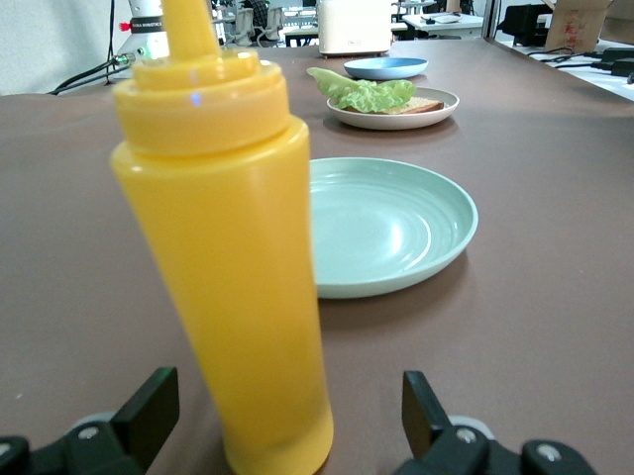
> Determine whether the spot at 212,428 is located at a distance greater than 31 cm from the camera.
No.
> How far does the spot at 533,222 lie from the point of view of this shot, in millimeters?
308 mm.
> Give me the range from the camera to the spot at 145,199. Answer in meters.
0.079 m.
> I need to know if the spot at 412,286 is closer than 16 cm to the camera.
No.
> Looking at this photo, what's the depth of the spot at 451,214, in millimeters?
296 mm.
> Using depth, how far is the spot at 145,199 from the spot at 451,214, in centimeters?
25.7 cm.
